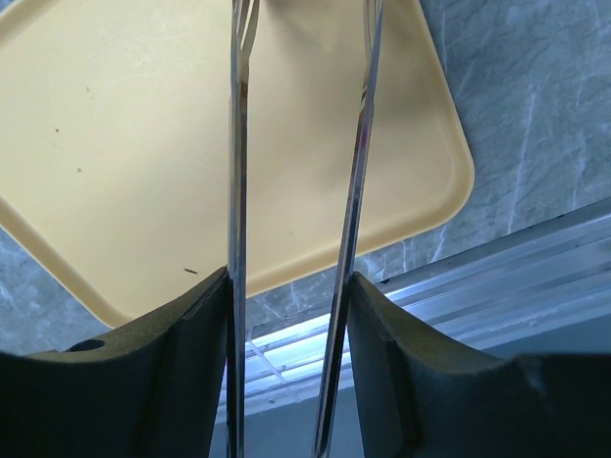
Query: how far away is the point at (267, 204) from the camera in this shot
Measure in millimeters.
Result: Estimated at 259 millimeters.
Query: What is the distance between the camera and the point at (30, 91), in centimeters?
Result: The point at (30, 91) sits about 23.2 centimeters away.
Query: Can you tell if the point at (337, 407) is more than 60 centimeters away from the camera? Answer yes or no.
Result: No
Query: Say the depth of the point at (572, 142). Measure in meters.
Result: That's 0.225 meters.
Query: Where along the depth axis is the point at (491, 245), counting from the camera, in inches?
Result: It's roughly 10.5 inches from the lens.
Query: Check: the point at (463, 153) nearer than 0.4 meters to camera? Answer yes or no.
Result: Yes
